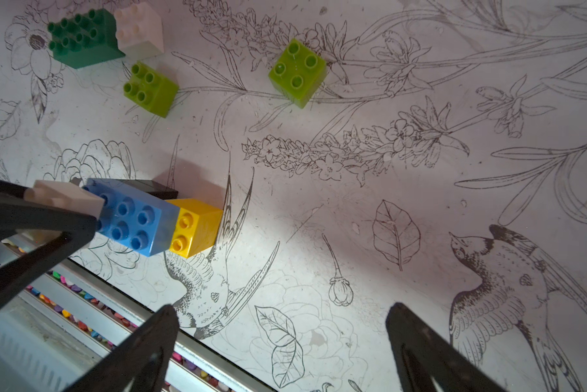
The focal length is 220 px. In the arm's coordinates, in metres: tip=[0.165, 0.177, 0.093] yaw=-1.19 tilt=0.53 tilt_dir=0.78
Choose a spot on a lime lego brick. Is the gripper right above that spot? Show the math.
Lime lego brick: at (298, 71)
Spot straight below the gripper: (306, 260)
Error right in the image ≈ -0.003 m
Error up in the image ≈ 0.135 m
Image right, in the arm's axes = (cos(yaw), sin(yaw)) = (cos(-1.19), sin(-1.19)) = (0.372, -0.928)
Image up, in the arm's axes = (-sin(yaw), cos(yaw)) = (0.928, 0.372)
Move = error right * image right + error up * image up = -0.003 * (0.372, -0.928) + 0.135 * (0.928, 0.372) = (0.124, 0.053) m
Target = tip + move = (0.165, 0.177) + (0.124, 0.053) = (0.289, 0.230) m
Length of the move = sqrt(0.124^2 + 0.053^2) = 0.135 m
Lined up (within 0.02 m)? 0.135 >= 0.02, so no
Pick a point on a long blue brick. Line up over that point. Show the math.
Long blue brick: at (138, 218)
Spot straight below the gripper: (306, 260)
Error right in the image ≈ -0.101 m
Error up in the image ≈ 0.035 m
Image right, in the arm's axes = (cos(yaw), sin(yaw)) = (cos(-1.19), sin(-1.19)) = (0.372, -0.928)
Image up, in the arm's axes = (-sin(yaw), cos(yaw)) = (0.928, 0.372)
Move = error right * image right + error up * image up = -0.101 * (0.372, -0.928) + 0.035 * (0.928, 0.372) = (-0.005, 0.107) m
Target = tip + move = (0.165, 0.177) + (-0.005, 0.107) = (0.160, 0.284) m
Length of the move = sqrt((-0.005)^2 + 0.107^2) = 0.107 m
Already lined up (within 0.02 m)? 0.107 >= 0.02, so no
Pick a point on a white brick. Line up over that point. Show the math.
White brick: at (138, 19)
Spot straight below the gripper: (306, 260)
Error right in the image ≈ -0.145 m
Error up in the image ≈ 0.193 m
Image right, in the arm's axes = (cos(yaw), sin(yaw)) = (cos(-1.19), sin(-1.19)) = (0.372, -0.928)
Image up, in the arm's axes = (-sin(yaw), cos(yaw)) = (0.928, 0.372)
Move = error right * image right + error up * image up = -0.145 * (0.372, -0.928) + 0.193 * (0.928, 0.372) = (0.125, 0.206) m
Target = tip + move = (0.165, 0.177) + (0.125, 0.206) = (0.290, 0.383) m
Length of the move = sqrt(0.125^2 + 0.206^2) = 0.241 m
Already lined up (within 0.02 m)? 0.241 >= 0.02, so no
